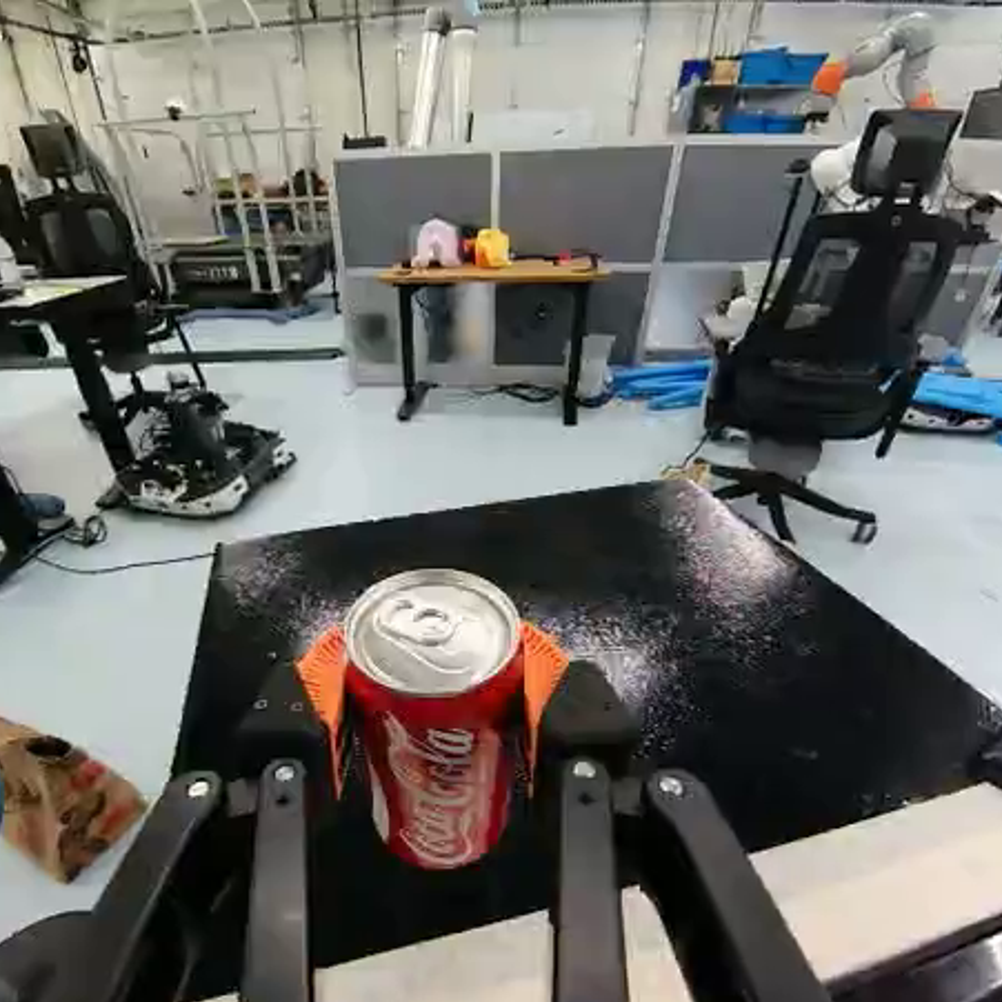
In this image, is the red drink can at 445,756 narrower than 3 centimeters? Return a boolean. false
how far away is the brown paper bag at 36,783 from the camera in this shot Around 90 centimeters.
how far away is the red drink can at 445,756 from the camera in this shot The camera is 16 centimeters from the red drink can at 445,756.
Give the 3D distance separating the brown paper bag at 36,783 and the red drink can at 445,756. Estimated: 106 centimeters.
